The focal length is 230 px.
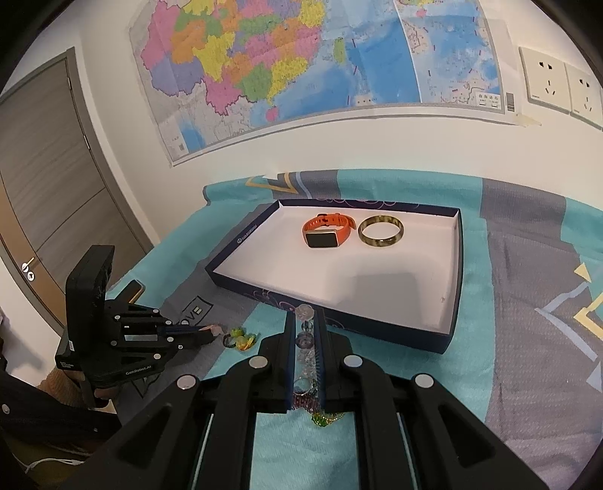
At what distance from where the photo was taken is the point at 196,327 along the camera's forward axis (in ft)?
0.756

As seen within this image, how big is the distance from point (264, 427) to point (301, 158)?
442 mm

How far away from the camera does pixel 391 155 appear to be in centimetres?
33.4

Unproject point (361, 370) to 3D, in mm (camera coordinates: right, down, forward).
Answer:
(20, 38, 72)

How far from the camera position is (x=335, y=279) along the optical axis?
0.258 metres

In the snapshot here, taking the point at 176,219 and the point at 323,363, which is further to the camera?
the point at 176,219

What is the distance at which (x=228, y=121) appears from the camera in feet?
1.468

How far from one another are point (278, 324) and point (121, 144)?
128.1 cm

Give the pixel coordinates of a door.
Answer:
(49, 196)

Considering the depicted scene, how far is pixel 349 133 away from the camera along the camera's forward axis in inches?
13.67

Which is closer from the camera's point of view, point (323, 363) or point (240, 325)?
point (323, 363)

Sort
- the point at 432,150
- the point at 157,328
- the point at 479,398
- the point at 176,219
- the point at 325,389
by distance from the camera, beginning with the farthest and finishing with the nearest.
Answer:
the point at 176,219 > the point at 432,150 > the point at 157,328 > the point at 479,398 > the point at 325,389

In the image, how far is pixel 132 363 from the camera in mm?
152

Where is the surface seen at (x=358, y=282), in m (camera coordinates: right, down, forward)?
(0.061, 0.024, 0.245)

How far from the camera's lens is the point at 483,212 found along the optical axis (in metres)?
0.277

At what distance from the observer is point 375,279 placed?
24.1 centimetres

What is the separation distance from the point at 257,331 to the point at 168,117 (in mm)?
705

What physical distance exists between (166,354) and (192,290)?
153 millimetres
